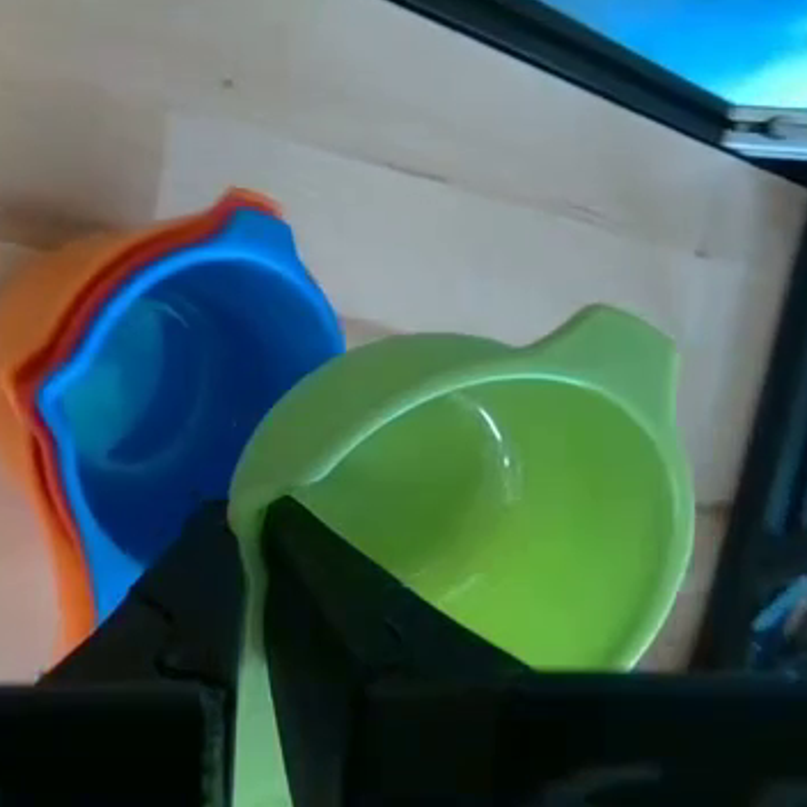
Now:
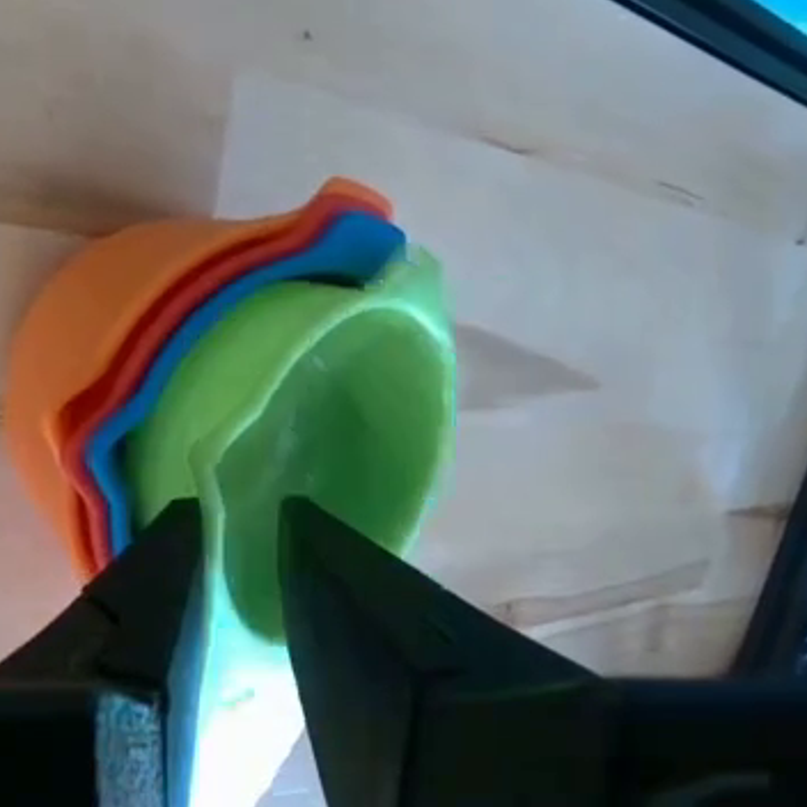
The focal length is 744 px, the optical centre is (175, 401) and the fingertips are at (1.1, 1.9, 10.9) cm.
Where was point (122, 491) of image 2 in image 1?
[68, 431]
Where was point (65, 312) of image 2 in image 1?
[20, 306]
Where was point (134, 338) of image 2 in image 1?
[71, 310]
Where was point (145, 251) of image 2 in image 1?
[85, 253]
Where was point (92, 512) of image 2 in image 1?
[46, 451]
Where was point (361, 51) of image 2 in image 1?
[279, 93]
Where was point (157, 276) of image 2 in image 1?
[89, 266]
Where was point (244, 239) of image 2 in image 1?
[158, 233]
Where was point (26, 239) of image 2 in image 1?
out of view
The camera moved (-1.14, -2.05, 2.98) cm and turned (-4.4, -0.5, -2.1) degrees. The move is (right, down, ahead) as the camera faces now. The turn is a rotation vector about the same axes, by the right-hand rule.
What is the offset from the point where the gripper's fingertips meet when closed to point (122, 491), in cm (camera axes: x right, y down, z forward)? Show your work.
Same point in image 1: (68, 431)
Lens distortion: small
Without the rotation = (68, 431) rotated by (4.4, 0.5, 2.1) degrees = (75, 370)
Disparity in y = 370 - 491 = -121 px
Pixels from centre = 370 - 401 = -31 px
Depth = (focal length · move down - pixels from centre · move ahead) / disparity = (744 · (-2.05) - (-31) · 2.98) / (-121) = (-1525.2 - (-92.38)) / (-121) = -1432.82 / (-121) = 11.8 cm
Right of the camera = (x - centre x) · depth / focal length = (122 - 175) · 11.8 / 744 = -0.8 cm
Down from the camera = (y - centre y) · depth / focal length = (491 - 401) · 11.8 / 744 = 1.4 cm
Offset = (right, down, depth) - fingertips = (-0.8, 1.4, 11.8) - (1.1, 1.9, 10.9) = (-1.9, -0.5, 0.9) cm
Would closing now pinch that exact spot? maybe
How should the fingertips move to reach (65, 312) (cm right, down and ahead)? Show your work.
Same point in image 1: (20, 306)
Lens distortion: small
Without the rotation = (20, 306) rotated by (4.4, 0.5, 2.1) degrees = (29, 242)
Disparity in y = 242 - 312 = -70 px
Pixels from centre = 242 - 401 = -159 px
Depth = (focal length · move down - pixels from centre · move ahead) / disparity = (744 · (-2.05) - (-159) · 2.98) / (-70) = (-1525.2 - (-473.82)) / (-70) = -1051.38 / (-70) = 15.0 cm
Right of the camera = (x - centre x) · depth / focal length = (65 - 175) · 15.0 / 744 = -2.2 cm
Down from the camera = (y - centre y) · depth / focal length = (312 - 401) · 15.0 / 744 = -1.8 cm
Offset = (right, down, depth) - fingertips = (-2.2, -1.8, 15.0) - (1.1, 1.9, 10.9) = (-3.3, -3.7, 4.1) cm
Would closing now pinch that exact spot? no
